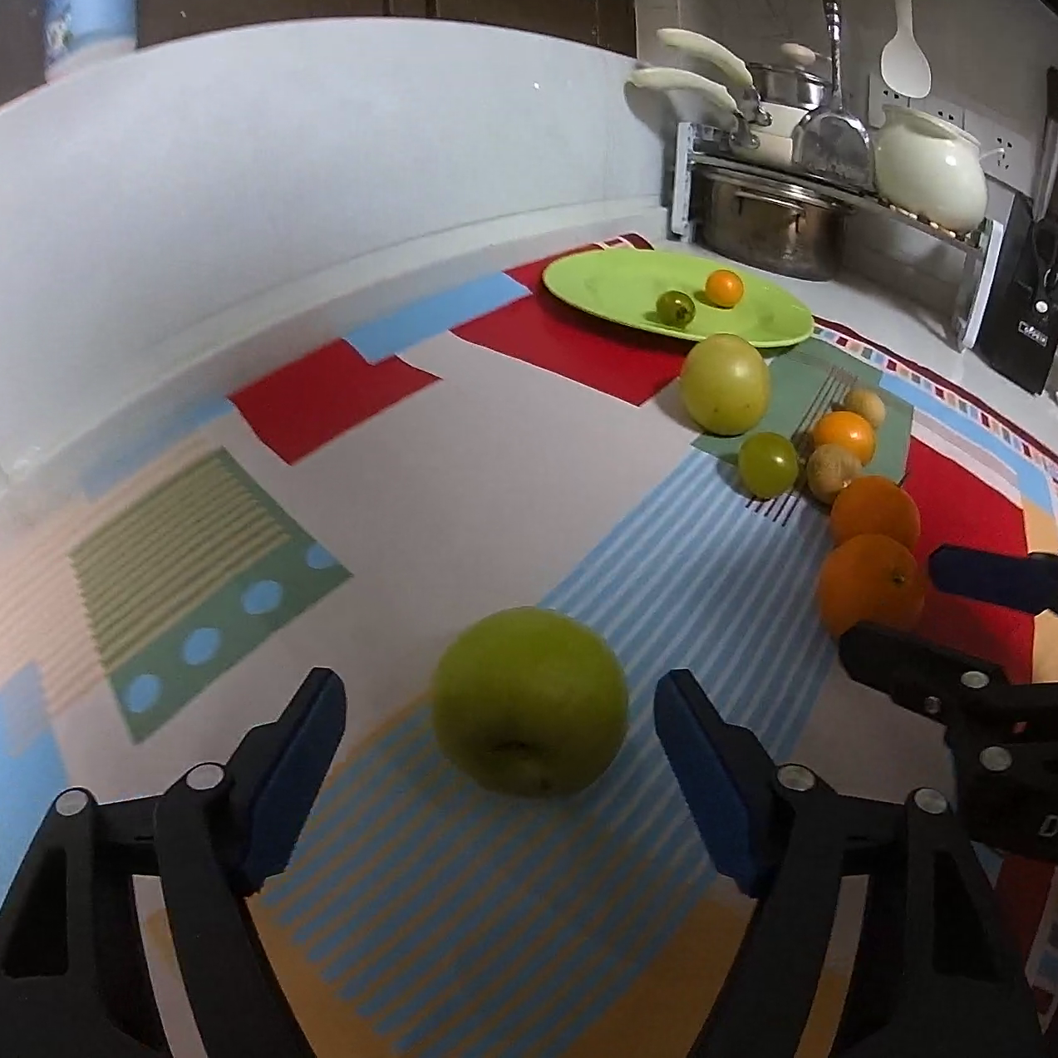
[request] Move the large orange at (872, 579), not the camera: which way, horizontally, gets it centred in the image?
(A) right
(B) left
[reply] B
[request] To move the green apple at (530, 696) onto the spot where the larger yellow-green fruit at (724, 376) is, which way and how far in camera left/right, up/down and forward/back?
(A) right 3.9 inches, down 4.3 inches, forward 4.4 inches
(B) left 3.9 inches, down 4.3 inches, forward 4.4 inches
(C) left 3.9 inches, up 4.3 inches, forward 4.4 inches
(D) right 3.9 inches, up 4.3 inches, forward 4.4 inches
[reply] D
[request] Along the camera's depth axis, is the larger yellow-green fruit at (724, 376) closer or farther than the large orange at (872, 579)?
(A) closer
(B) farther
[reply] B
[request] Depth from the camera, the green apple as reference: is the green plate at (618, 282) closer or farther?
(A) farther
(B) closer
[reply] A
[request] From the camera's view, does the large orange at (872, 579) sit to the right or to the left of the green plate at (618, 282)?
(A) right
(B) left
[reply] A
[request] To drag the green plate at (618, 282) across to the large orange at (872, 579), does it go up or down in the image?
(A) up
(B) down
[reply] B
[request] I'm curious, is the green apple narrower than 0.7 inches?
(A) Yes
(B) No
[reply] B
